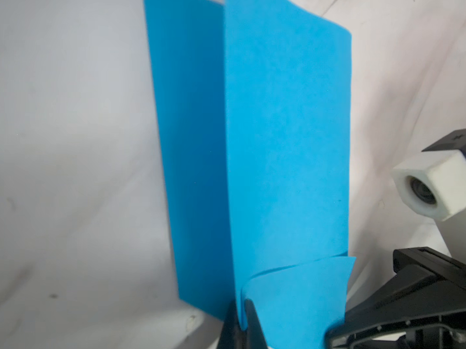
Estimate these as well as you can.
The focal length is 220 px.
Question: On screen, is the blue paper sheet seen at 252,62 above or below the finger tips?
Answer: Above.

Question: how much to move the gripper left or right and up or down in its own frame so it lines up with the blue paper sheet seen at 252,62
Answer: 0.5 centimetres right; 9.0 centimetres up.

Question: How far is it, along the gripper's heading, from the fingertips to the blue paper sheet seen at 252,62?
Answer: 2.3 centimetres.

